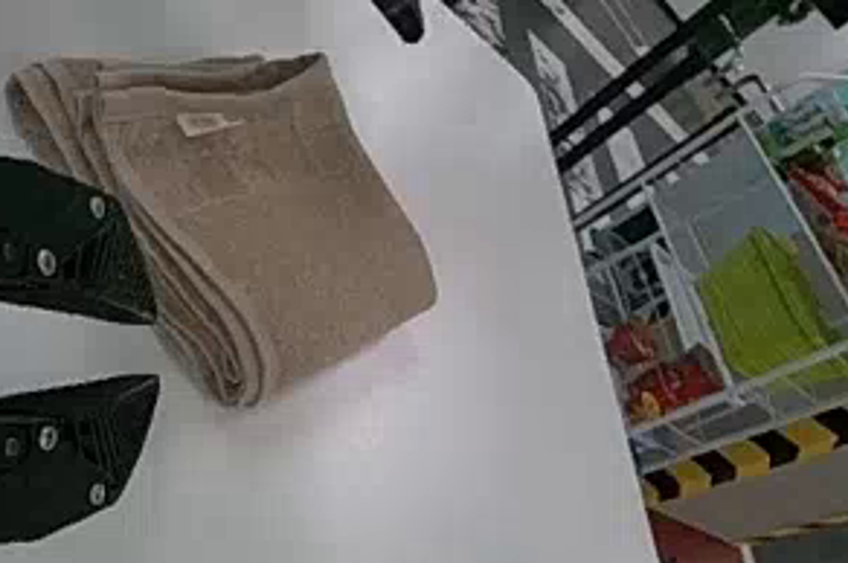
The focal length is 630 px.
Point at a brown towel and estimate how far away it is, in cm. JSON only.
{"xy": [216, 137], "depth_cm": 36.6}
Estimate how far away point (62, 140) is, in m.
0.306
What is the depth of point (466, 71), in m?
0.752
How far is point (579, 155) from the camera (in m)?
2.453
